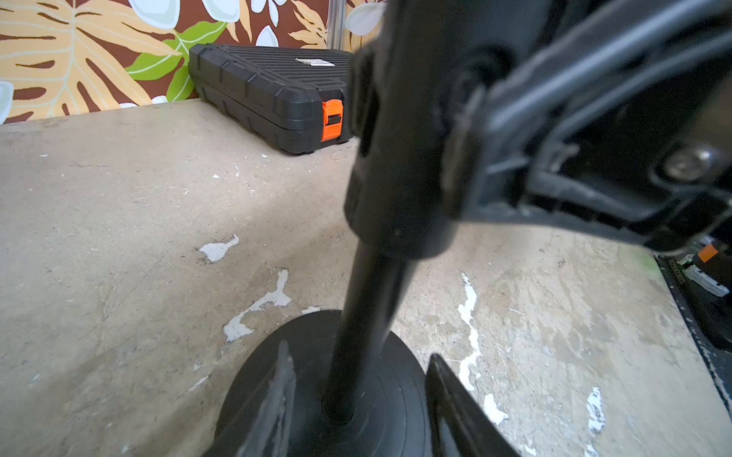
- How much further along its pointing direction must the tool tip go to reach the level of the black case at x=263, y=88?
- The forward offset of the black case from the gripper's fingertips along the tool axis is 30 cm.
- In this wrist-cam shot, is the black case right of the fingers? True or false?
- false
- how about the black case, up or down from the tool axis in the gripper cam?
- In the wrist camera frame, the gripper points at the black case by going up.
